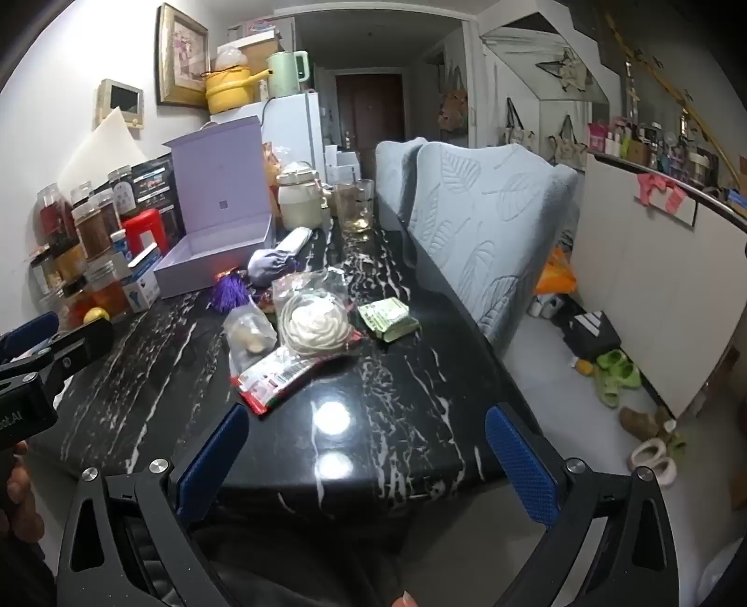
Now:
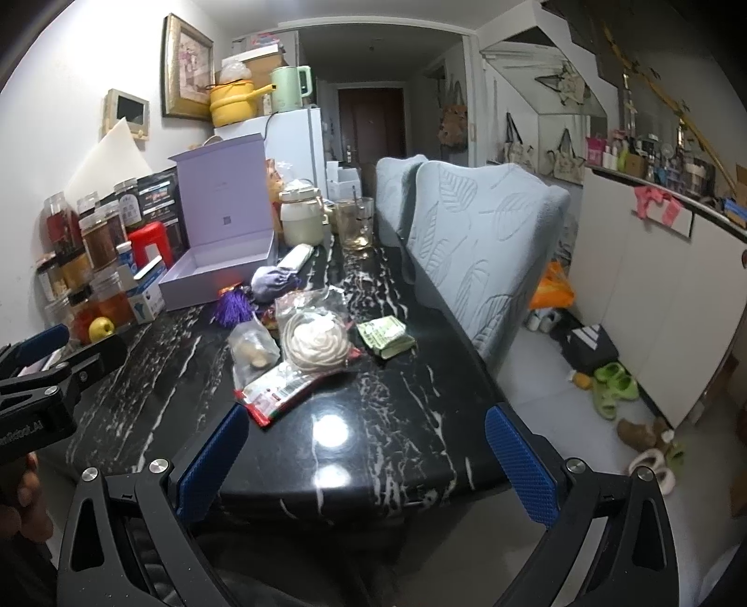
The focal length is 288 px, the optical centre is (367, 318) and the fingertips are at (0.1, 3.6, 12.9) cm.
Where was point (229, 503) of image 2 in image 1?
[225, 498]
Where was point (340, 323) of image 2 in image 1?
[340, 305]
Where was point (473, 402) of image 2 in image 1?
[480, 387]
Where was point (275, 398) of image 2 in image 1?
[272, 384]
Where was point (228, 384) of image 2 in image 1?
[224, 372]
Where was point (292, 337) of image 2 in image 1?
[289, 320]
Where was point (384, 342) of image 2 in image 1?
[387, 324]
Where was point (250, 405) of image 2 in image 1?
[247, 392]
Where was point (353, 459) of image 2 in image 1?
[355, 448]
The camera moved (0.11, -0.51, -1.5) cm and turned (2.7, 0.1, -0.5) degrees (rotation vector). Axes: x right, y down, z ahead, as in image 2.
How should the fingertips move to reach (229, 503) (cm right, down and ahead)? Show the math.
Match in image 1: (225, 498)
Lens distortion: too large to triangulate
Depth by eye: about 17.7 cm
Right of the camera: about -11.1 cm
Down from the camera: about 14.8 cm
From the fingertips = (right, down, depth) - fingertips = (-11.1, 14.8, 17.7) - (0.1, 3.6, 12.9) = (-11.2, 11.2, 4.8) cm
Between the fingers? no
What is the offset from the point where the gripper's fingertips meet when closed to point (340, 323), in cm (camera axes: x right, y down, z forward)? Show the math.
Match in image 1: (340, 305)
Lens distortion: small
Corrected for the turn = (340, 305) rotated by (-2.7, -0.1, 0.5) degrees = (340, 318)
Parallax in y = 318 - 323 = -5 px, too small to triangulate
Depth by eye: about 32.8 cm
Right of the camera = (x - centre x) * depth / focal length = (340 - 367) * 32.8 / 288 = -3.1 cm
Down from the camera = (y - centre y) * depth / focal length = (323 - 318) * 32.8 / 288 = 0.6 cm
From the fingertips = (right, down, depth) - fingertips = (-3.1, 0.6, 32.8) - (0.1, 3.6, 12.9) = (-3.2, -3.0, 19.9) cm
Between the fingers? no
